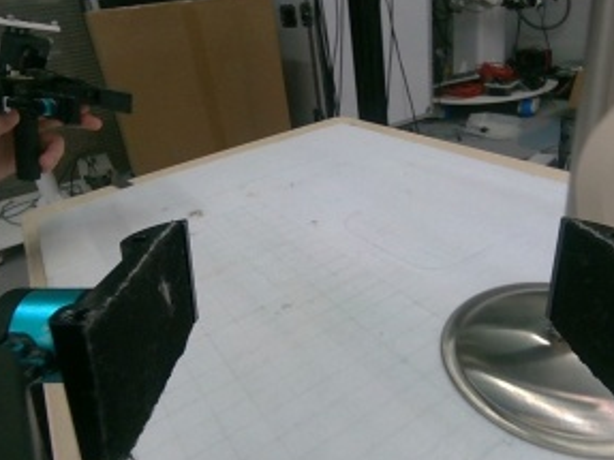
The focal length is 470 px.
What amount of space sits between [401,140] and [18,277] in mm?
1734

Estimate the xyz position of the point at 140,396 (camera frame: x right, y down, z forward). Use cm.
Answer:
(-2.8, 2.8, 7.8)

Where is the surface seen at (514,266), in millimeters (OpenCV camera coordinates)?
(170, 30, 374)

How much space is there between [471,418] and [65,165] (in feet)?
8.41

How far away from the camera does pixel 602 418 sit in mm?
235

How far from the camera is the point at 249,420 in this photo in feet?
0.92

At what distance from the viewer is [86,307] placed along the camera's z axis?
0.07 m

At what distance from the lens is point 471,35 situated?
2.91 metres

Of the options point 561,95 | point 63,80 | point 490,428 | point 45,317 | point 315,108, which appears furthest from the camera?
point 561,95

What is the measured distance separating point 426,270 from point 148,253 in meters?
0.33

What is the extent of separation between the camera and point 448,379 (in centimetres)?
28.3

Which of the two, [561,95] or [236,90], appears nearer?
[236,90]

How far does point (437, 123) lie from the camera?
2867 millimetres

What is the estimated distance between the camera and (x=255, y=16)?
198.7 cm

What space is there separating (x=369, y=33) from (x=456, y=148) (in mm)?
992

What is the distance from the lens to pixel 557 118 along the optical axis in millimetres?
2638

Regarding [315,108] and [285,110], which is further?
[315,108]

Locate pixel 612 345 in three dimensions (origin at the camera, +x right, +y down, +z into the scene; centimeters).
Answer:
(5.1, 1.9, 7.6)

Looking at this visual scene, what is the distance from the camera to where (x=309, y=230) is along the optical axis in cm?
48.4

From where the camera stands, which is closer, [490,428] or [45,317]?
[45,317]

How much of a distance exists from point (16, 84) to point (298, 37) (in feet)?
6.65

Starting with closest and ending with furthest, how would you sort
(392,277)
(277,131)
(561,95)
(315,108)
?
1. (392,277)
2. (277,131)
3. (315,108)
4. (561,95)

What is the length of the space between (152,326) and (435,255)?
0.35 m
